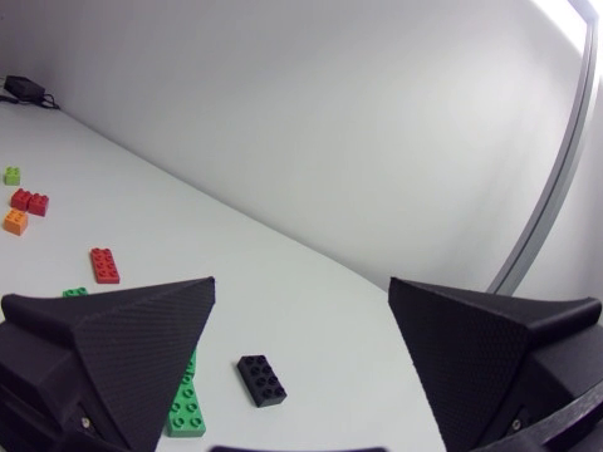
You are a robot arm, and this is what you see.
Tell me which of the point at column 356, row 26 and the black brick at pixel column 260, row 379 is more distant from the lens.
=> The point at column 356, row 26 is the more distant one.
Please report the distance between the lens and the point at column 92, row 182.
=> Around 0.483 m.
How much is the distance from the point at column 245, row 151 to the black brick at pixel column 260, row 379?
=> I'd say 0.618 m.
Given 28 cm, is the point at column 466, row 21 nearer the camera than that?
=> No
